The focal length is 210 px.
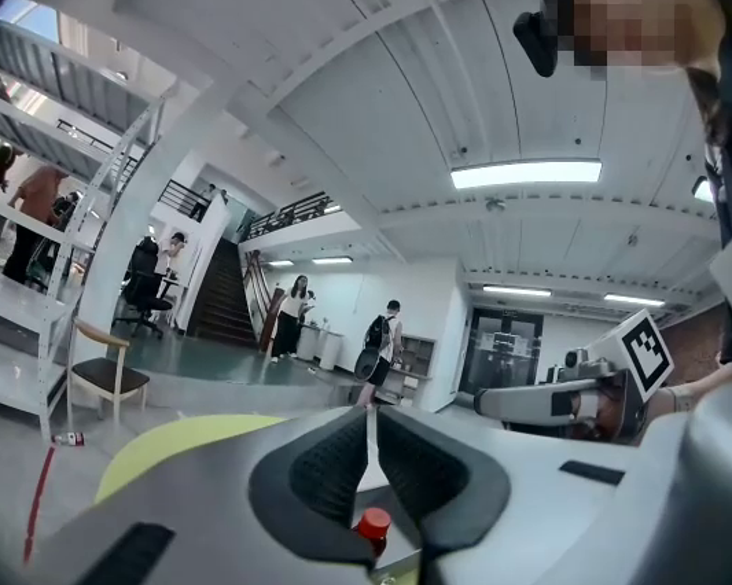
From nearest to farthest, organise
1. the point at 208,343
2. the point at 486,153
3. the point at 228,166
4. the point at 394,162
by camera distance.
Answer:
the point at 486,153
the point at 394,162
the point at 208,343
the point at 228,166

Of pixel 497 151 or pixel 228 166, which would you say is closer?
pixel 497 151

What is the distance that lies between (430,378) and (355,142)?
3.262 m

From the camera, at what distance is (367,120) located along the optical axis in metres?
1.594

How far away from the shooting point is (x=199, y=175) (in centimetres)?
510.5

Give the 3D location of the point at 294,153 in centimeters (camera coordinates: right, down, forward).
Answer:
(-72.4, -142.8, 185.9)

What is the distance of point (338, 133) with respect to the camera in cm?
180.7

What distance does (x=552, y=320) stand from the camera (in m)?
4.000

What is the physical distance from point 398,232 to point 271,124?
2314mm

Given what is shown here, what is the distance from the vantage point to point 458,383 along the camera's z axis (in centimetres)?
468.0

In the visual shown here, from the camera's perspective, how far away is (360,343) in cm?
381.7

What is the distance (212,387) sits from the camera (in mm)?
1446

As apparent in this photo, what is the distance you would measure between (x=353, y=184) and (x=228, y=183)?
601.3 cm

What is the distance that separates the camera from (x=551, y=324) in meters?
3.996

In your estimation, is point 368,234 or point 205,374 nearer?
point 205,374

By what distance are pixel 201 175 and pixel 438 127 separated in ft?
23.804

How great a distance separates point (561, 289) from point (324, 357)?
4.514 m

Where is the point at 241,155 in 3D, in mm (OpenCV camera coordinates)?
(-4050, -4508, 5572)

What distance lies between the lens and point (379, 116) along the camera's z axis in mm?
1527

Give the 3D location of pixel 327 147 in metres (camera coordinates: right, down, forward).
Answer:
(-0.416, -1.576, 2.003)

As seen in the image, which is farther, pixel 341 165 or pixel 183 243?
pixel 183 243

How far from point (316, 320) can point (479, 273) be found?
356.1cm

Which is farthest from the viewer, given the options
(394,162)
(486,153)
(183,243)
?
(183,243)
